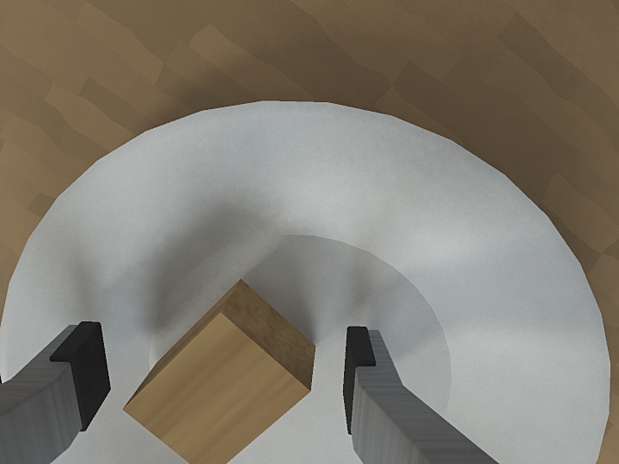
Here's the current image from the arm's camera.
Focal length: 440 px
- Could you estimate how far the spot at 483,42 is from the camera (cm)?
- The camera is 12.2 cm from the spot at 483,42.
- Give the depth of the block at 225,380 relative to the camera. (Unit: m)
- Roughly 0.124 m from the viewpoint.
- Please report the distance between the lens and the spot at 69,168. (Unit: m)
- Estimated at 0.140 m.
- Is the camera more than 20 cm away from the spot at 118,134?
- no
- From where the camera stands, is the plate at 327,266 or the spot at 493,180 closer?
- It's the spot at 493,180.
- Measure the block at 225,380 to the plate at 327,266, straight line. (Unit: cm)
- Somewhere around 4.5 cm.
